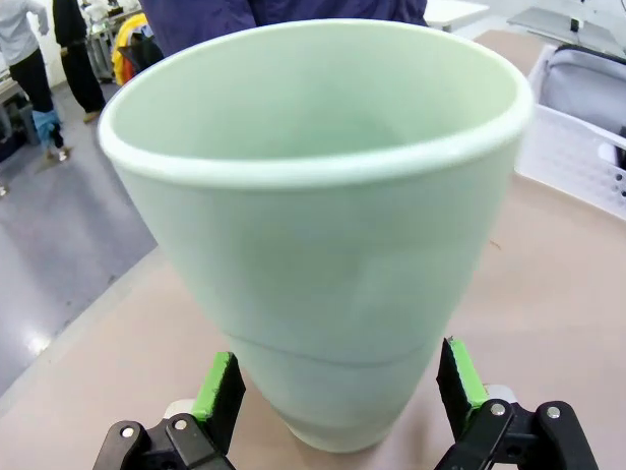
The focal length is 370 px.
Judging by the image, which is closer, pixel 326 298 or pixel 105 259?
pixel 326 298

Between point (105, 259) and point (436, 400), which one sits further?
point (105, 259)

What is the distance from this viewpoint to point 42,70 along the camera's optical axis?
2.23 meters

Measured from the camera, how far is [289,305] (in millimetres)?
67

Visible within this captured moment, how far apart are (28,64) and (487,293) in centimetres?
336.9

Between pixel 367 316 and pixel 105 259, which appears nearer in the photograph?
pixel 367 316

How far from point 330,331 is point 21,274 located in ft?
8.07

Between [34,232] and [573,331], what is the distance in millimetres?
2781

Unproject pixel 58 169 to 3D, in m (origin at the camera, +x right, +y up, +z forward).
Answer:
(-2.188, 0.595, 2.610)

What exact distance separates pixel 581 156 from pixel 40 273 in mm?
2376

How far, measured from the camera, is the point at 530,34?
126.0 cm

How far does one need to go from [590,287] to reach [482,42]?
651mm

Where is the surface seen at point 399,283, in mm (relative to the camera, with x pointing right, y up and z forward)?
(16, -9, 64)

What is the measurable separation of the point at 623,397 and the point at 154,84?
0.872 ft

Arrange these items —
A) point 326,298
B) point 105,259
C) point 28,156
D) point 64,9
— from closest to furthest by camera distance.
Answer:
point 326,298 → point 105,259 → point 64,9 → point 28,156

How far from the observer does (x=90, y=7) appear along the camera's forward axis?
3.22 metres

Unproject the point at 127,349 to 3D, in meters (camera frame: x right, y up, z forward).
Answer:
(-0.118, -0.071, 0.204)

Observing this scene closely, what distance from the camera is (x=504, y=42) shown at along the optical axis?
0.66m

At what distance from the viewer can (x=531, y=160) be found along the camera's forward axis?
0.923ft

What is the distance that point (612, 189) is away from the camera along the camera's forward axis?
24.0 cm

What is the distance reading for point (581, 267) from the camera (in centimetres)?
21.5

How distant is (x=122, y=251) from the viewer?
5.874ft

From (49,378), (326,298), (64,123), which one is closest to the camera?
(326,298)
